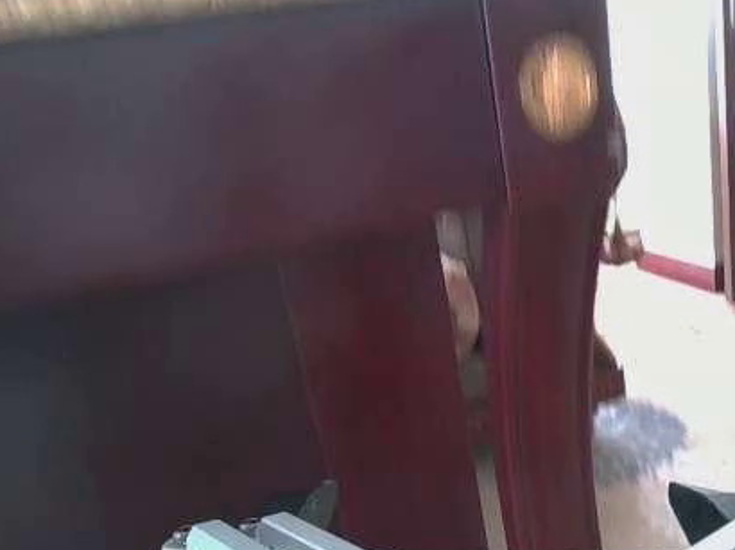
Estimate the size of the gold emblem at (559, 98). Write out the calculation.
True span: about 5.1 cm
Edges: (553, 34), (564, 139)
Span in pixels = sqrt((564 - 553)^2 + (139 - 34)^2) = 106 px
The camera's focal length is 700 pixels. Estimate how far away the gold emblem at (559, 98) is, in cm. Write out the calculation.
Depth = focal length * true span / span in pixels = 700 * 5.1 / 106 = 33.7 cm
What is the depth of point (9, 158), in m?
0.281
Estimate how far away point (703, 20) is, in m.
1.878
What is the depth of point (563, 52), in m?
0.347
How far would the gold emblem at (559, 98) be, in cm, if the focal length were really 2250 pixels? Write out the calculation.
Depth = focal length * true span / span in pixels = 2250 * 5.1 / 106 = 108.3 cm
